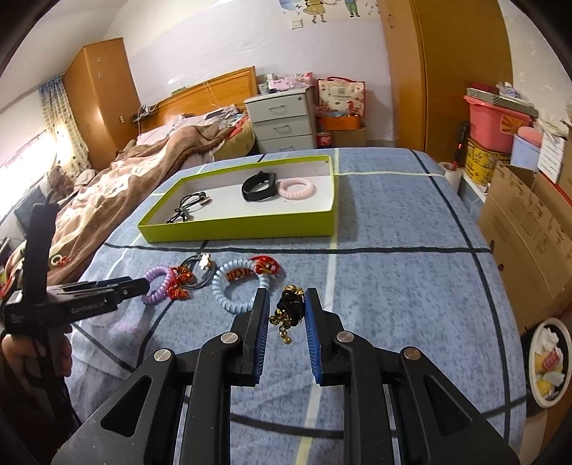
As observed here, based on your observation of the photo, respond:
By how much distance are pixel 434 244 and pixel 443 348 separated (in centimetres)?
11.0

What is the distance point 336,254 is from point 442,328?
0.397ft

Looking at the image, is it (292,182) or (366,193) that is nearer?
(366,193)

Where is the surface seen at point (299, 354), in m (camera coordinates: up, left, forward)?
(-0.083, -0.011, 0.145)

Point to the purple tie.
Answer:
(157,286)

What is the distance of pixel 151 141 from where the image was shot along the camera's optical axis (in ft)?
5.107

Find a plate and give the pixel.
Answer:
[547,361]

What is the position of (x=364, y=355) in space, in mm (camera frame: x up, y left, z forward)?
(-38, -27, 63)

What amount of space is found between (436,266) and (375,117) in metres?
1.729

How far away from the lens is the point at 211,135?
1.210m

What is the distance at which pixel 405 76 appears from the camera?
2.696ft

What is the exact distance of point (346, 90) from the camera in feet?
4.105

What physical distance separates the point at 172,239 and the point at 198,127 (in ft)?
4.096

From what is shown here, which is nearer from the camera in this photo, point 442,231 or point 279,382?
point 279,382

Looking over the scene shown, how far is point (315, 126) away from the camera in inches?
53.51

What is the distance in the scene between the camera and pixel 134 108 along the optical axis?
5.567 feet

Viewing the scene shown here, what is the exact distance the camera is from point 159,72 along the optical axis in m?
1.484

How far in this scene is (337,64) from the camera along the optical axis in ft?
4.050

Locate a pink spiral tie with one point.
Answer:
(297, 188)

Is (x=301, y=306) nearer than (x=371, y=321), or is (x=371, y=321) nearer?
(x=301, y=306)
